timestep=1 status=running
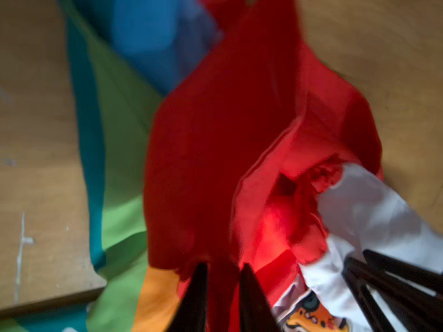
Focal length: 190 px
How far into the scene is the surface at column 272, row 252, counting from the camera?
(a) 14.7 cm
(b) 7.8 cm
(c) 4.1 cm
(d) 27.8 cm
a
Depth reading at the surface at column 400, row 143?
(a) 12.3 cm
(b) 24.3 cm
b
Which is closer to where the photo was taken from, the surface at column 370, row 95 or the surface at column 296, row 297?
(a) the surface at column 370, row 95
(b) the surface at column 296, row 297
b
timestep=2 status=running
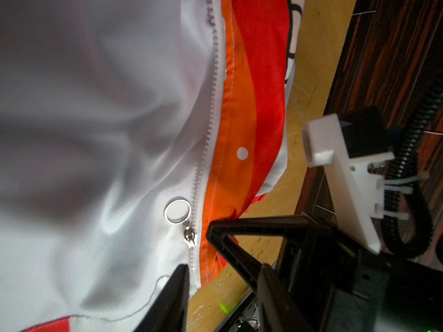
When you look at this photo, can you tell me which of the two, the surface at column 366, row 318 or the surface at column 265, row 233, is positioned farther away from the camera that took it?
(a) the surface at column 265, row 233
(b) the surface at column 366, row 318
a
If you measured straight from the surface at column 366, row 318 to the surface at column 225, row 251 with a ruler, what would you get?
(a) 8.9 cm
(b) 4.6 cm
a
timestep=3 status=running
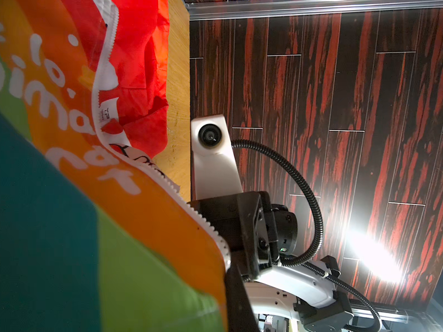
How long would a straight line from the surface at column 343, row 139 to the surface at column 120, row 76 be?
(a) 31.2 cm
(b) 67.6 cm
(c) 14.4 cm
b
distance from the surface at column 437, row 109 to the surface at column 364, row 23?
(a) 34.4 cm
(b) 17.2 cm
a
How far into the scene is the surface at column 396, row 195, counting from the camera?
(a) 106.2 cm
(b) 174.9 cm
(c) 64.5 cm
c
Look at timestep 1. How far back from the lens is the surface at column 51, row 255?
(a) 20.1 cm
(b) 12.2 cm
b
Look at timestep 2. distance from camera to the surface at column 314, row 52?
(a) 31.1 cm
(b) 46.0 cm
a
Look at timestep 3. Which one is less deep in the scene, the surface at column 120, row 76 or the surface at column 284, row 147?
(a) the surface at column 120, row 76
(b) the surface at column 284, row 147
a
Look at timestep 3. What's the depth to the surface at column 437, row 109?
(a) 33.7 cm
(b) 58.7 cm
b
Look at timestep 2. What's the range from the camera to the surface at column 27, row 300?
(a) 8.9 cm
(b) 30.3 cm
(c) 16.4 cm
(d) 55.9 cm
a
